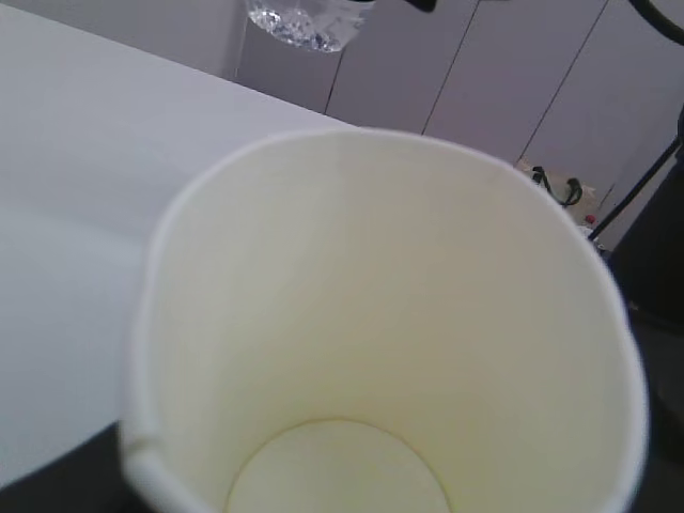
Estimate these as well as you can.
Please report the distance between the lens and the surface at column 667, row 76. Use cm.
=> around 191.4 centimeters
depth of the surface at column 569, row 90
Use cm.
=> around 198.6 centimeters
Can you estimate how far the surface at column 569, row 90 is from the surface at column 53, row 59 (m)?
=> around 1.920 meters
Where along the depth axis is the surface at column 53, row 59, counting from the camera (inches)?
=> around 18.4 inches
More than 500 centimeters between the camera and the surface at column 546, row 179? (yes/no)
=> no
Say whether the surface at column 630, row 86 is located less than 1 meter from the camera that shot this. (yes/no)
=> no
